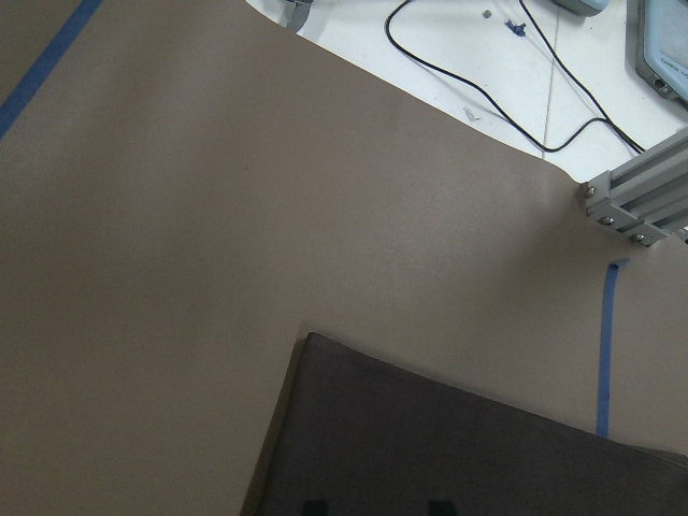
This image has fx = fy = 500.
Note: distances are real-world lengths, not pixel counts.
Prompt: How long would a straight line from the spot at pixel <635, 427> to the spot at pixel <507, 318> be? Tell me briefly.
Response: Looks like 12.0 centimeters.

Prompt: Give the depth of the spot at pixel <294, 138> relative to the camera. Tell me briefly.
Response: 31.6 centimeters or so.

Prompt: I'd like the distance from the camera to the spot at pixel <202, 81>. Tell me briefly.
Response: Approximately 30.4 centimeters.

Prompt: Which one is closer up, the spot at pixel <190, 174> or the spot at pixel <507, 318>? Tell me briefly.
Response: The spot at pixel <190, 174>, it seems.

Prompt: Depth order question: does the spot at pixel <242, 463> come after the spot at pixel <635, 427> going away from the camera?
Response: no

Prompt: So how far away from us is the spot at pixel <10, 314> in this picture? Tell me briefly.
Response: Close to 22.8 centimeters.

Prompt: Taking depth into account, what's the distance between the spot at pixel <294, 138> and the spot at pixel <190, 174>? Tell me briefly.
Response: Looks like 7.1 centimeters.

